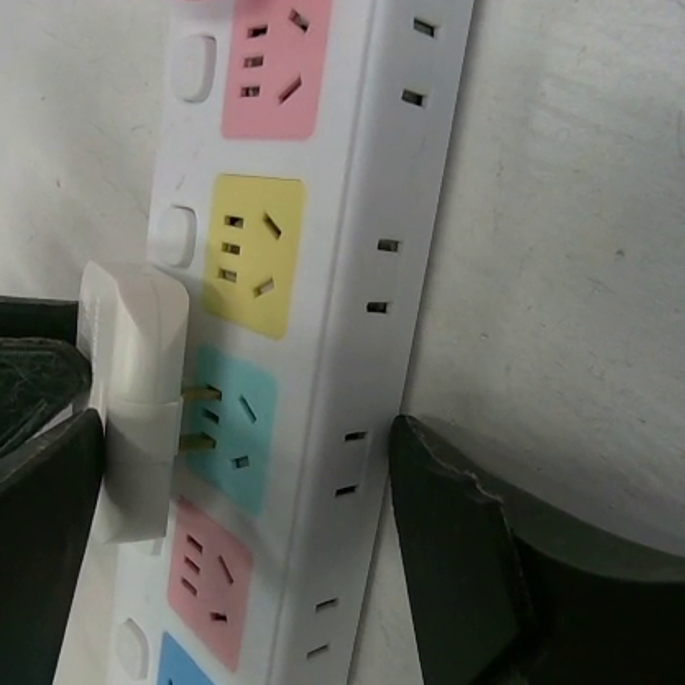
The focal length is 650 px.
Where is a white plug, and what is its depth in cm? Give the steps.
Position in the image: (133, 306)
Endpoints: (118, 540), (136, 265)
Apparent size = √((136 − 118)² + (540 − 265)²) = 276 px
True size ≈ 6.6 cm
Depth = focal length × true size / apparent size = 650 × 6.6 / 276 = 15.5 cm
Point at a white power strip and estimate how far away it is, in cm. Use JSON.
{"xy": [316, 76], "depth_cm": 12.5}
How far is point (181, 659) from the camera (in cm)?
17.4
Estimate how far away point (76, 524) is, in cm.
10.9
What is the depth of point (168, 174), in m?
0.167
